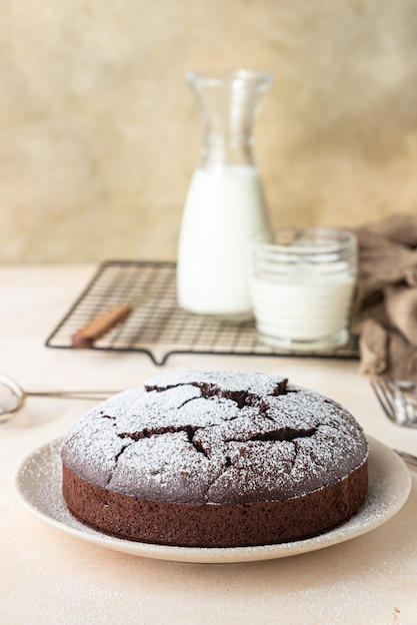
the chocolate cake at 214,461 end-to-end length - 19 centimetres.
the glass milk bottle at 223,198 end-to-end length - 22 centimetres.
the carafe neck at 228,114 end-to-end length - 9 centimetres.
the white ceramic plate at 366,517 end-to-end length - 24 centimetres.
the glass milk bottle at 223,198 span across - 7 centimetres.
